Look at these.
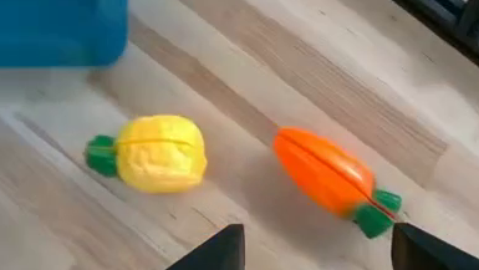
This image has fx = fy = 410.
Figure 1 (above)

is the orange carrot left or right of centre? right
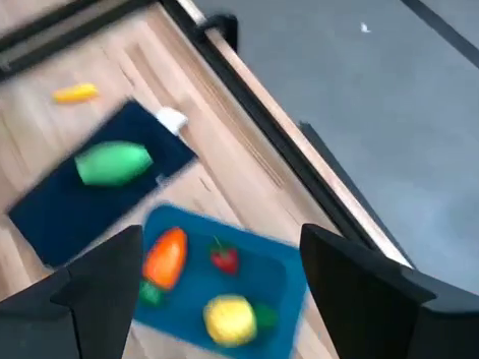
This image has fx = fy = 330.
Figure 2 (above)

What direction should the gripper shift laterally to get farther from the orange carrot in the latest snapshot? right
